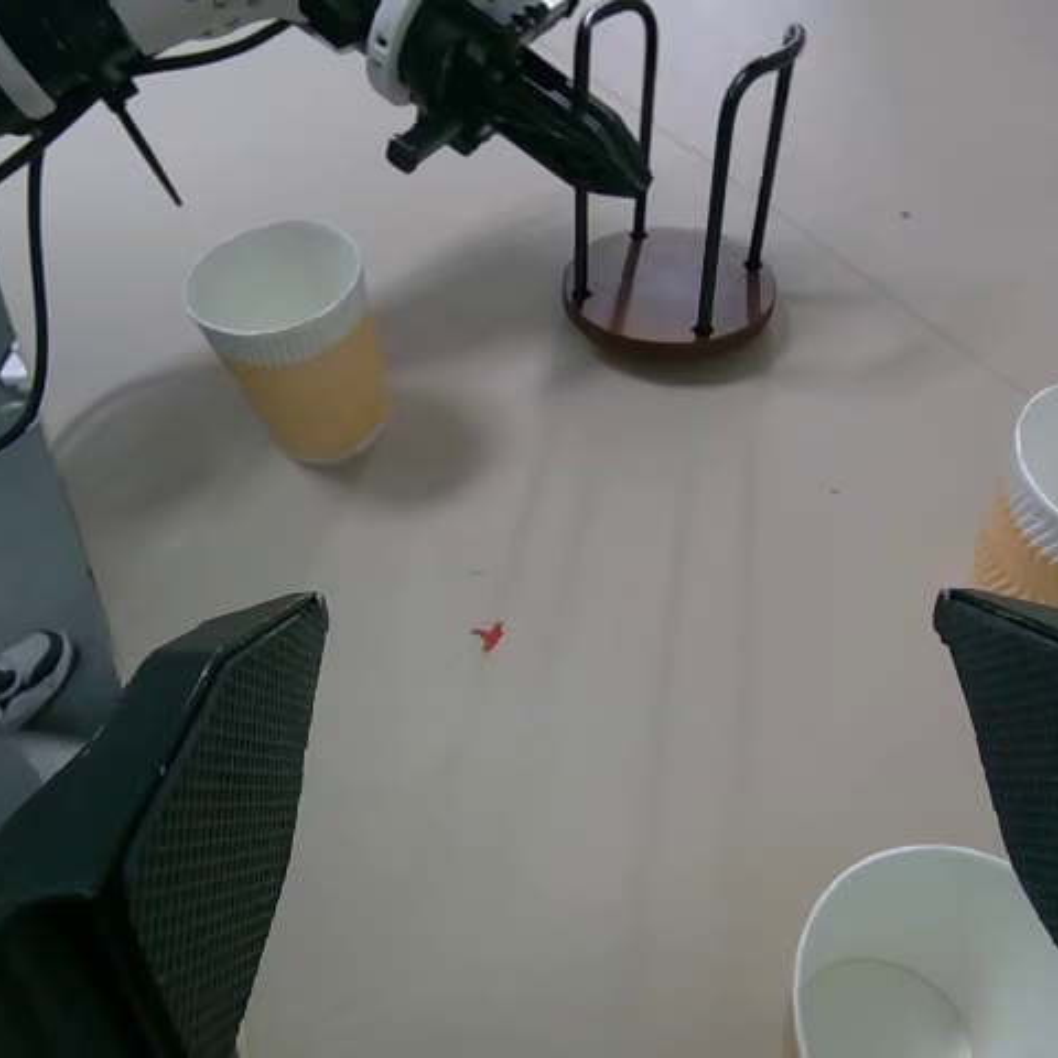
Q1. How wide is the white-rimmed tan paper cup at x=278, y=303 from the gripper's point of view?
A1. About 63 millimeters across.

Q2. Guess how far the white-rimmed tan paper cup at x=278, y=303 is from the lens.
A2. That's 375 millimeters.

Q3. Actual length of the white-rimmed tan paper cup at x=278, y=303, please.
A3. I'd guess 101 millimeters.

